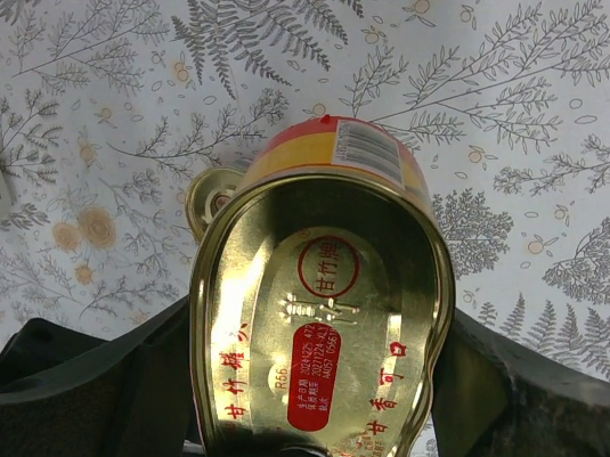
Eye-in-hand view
<question>What's the length of the vector from the point at (450, 226) to the point at (107, 129) in inches? Format: JSON</question>
<answer>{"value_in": 10.9}</answer>
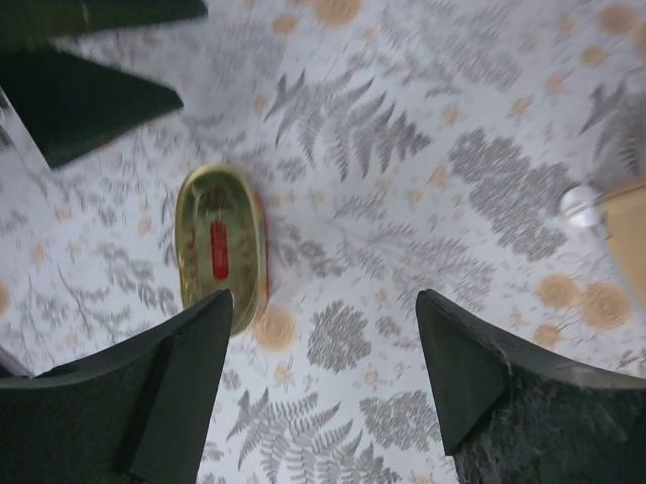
<question>What's the length of the vector from the point at (424, 419) to the point at (400, 139) in inches? Format: JSON</question>
<answer>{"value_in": 9.8}</answer>
